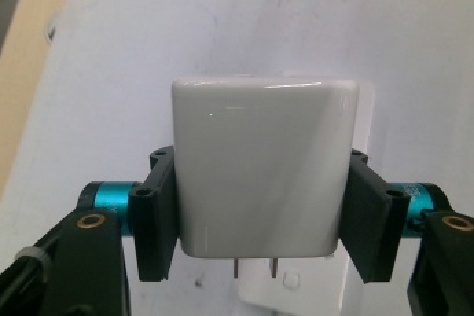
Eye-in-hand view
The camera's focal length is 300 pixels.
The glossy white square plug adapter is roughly 50 millimeters across.
